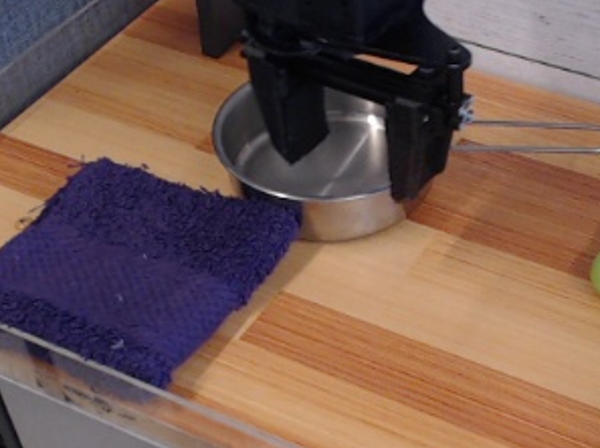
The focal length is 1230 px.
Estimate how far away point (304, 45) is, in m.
0.47
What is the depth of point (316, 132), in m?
0.51
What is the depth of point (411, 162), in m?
0.45
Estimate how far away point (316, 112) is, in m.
0.50
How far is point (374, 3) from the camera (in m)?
0.43
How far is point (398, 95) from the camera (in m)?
0.44
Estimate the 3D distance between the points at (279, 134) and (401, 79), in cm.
6.2
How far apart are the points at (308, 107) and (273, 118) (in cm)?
1.8
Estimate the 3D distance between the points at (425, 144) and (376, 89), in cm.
2.8
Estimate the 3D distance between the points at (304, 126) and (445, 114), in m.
0.08
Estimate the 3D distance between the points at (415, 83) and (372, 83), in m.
0.02
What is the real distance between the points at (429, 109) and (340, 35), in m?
0.04
